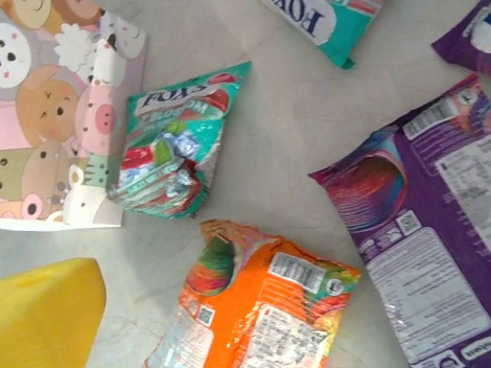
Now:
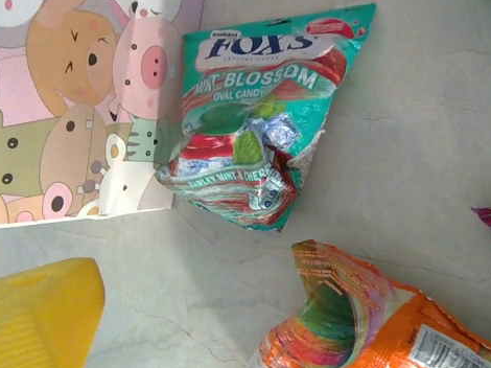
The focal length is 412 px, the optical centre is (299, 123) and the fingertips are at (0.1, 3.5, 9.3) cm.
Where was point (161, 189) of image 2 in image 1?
[111, 207]
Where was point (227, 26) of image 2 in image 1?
[158, 88]
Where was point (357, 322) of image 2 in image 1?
[236, 256]
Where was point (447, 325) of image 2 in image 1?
[296, 251]
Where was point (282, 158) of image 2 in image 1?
[191, 164]
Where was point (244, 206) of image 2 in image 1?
[165, 197]
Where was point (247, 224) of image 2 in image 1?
[169, 214]
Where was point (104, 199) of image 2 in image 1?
[67, 211]
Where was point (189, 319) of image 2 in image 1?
[135, 311]
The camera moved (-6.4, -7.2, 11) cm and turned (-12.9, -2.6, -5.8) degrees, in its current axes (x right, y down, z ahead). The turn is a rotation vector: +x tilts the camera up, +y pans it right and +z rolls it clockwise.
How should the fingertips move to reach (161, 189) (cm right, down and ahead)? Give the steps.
Same point in image 1: (111, 207)
Lens distortion: small
With the camera's turn undone = (111, 207) rotated by (12.9, 2.6, 5.8) degrees = (133, 95)
Shift in y = 95 - 189 = -94 px
Pixels from centre = 95 - 123 = -28 px
Depth = (focal length · move down - pixels from centre · move ahead) / shift = (412 · (-7.2) - (-28) · 11) / (-94) = (-2966.4 - (-308)) / (-94) = -2658.4 / (-94) = 28.3 cm
Right of the camera = (x - centre x) · depth / focal length = (161 - 299) · 28.3 / 412 = -9.5 cm
Down from the camera = (y - centre y) · depth / focal length = (189 - 123) · 28.3 / 412 = 4.5 cm
Offset = (right, down, depth) - fingertips = (-9.5, 4.5, 28.3) - (0.1, 3.5, 9.3) = (-9.6, 1.0, 19.0) cm
Would the fingertips close on that exact spot? no
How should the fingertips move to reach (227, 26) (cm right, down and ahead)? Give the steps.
Same point in image 1: (158, 88)
Lens distortion: small
With the camera's turn undone = (158, 88) rotated by (12.9, 2.6, 5.8) degrees = (181, -22)
Shift in y = -22 - 26 = -48 px
Pixels from centre = -22 - 123 = -145 px
Depth = (focal length · move down - pixels from centre · move ahead) / shift = (412 · (-7.2) - (-145) · 11) / (-48) = (-2966.4 - (-1595)) / (-48) = -1371.4 / (-48) = 28.6 cm
Right of the camera = (x - centre x) · depth / focal length = (227 - 299) · 28.6 / 412 = -5.0 cm
Down from the camera = (y - centre y) · depth / focal length = (26 - 123) · 28.6 / 412 = -6.7 cm
Offset = (right, down, depth) - fingertips = (-5.0, -6.7, 28.6) - (0.1, 3.5, 9.3) = (-5.1, -10.2, 19.3) cm
Would the fingertips close on that exact spot? no
